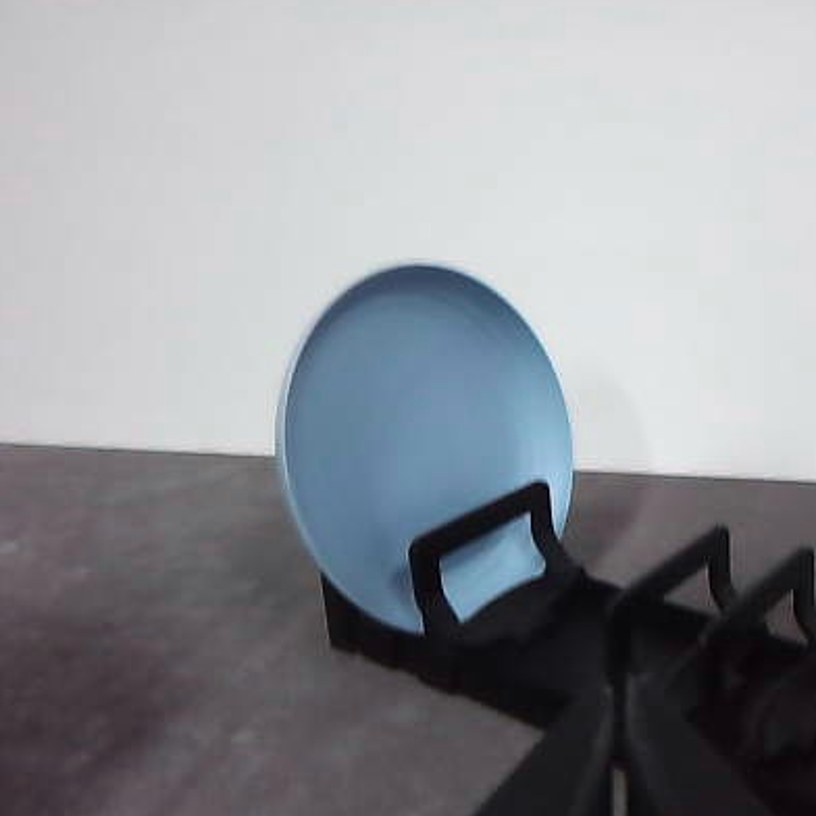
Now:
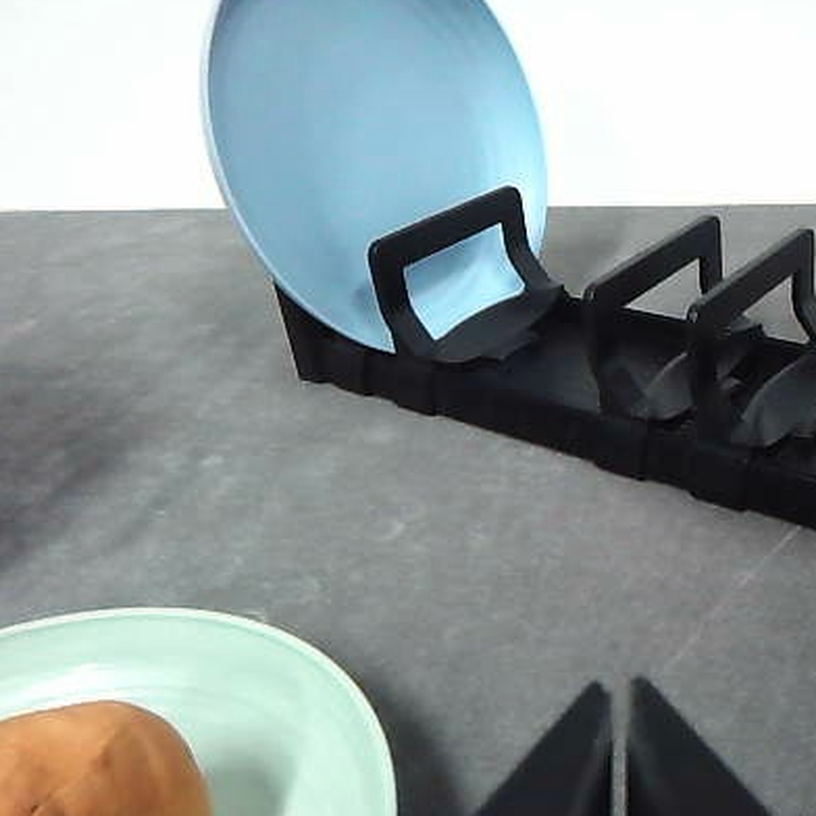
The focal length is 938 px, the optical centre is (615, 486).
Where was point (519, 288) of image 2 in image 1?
[540, 567]
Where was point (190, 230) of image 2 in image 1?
[239, 477]
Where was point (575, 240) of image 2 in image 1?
[594, 506]
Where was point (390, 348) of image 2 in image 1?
[420, 631]
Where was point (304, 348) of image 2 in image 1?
[339, 620]
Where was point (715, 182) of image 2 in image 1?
[728, 452]
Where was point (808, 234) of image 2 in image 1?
[809, 553]
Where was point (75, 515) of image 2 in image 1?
[111, 790]
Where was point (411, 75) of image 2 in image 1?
[459, 383]
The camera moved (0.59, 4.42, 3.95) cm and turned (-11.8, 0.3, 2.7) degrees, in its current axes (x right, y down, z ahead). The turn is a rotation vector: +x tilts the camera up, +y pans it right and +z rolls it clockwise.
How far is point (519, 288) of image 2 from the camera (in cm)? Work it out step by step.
In image 1: (540, 567)
Lens distortion: small
With the camera's turn undone = (540, 567) rotated by (11.8, -0.3, -2.7) degrees = (534, 377)
Shift in y = 377 - 288 = 89 px
Pixels from centre = 377 - 486 = -109 px
Depth = (focal length * move down - pixels from centre * move ahead) / shift = (938 * 4.42 - (-109) * 3.95) / 89 = (4145.96 - (-430.55)) / 89 = 4576.51 / 89 = 51.4 cm
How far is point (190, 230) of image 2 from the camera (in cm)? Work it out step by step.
In image 1: (239, 477)
Lens distortion: small
With the camera's turn undone = (239, 477) rotated by (11.8, -0.3, -2.7) degrees = (220, 299)
Shift in y = 299 - 230 = 69 px
Pixels from centre = 299 - 486 = -187 px
Depth = (focal length * move down - pixels from centre * move ahead) / shift = (938 * 4.42 - (-187) * 3.95) / 69 = (4145.96 - (-738.65)) / 69 = 4884.61 / 69 = 70.8 cm
